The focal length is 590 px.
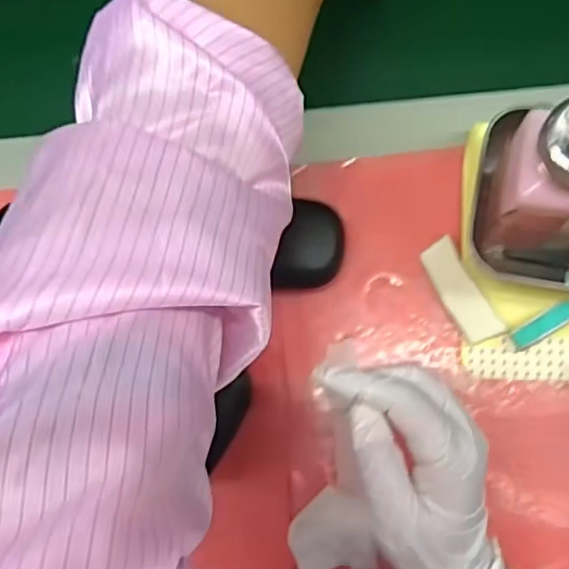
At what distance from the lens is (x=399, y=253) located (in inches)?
15.30

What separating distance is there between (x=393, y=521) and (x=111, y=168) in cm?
19.0

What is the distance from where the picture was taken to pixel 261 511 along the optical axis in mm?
374

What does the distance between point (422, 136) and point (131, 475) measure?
16.12 inches

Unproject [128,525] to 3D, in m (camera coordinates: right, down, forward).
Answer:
(-0.044, 0.068, 0.167)

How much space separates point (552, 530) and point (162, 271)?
288 millimetres

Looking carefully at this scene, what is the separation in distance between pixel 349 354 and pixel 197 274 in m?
0.182

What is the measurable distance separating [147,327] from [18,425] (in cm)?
5.5

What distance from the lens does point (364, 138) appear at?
515 mm

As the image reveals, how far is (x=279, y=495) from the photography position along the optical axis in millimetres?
379

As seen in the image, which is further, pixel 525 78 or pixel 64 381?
pixel 525 78

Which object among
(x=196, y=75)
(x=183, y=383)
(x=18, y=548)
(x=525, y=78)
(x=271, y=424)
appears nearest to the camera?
(x=18, y=548)

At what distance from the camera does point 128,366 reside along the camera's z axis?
0.208 metres

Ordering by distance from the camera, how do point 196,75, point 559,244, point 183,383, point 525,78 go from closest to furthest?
point 183,383
point 196,75
point 559,244
point 525,78

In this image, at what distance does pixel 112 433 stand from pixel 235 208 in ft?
0.335

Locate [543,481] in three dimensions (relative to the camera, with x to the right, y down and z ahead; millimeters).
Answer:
(161, 123, 347)

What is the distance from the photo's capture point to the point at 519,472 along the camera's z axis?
349 mm

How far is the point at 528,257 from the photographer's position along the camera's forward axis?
35.5cm

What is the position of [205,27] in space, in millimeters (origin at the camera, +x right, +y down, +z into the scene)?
(-32, -106, 260)

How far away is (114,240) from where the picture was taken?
22.1 centimetres

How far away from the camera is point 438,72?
58.4 cm

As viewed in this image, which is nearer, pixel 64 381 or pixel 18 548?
pixel 18 548
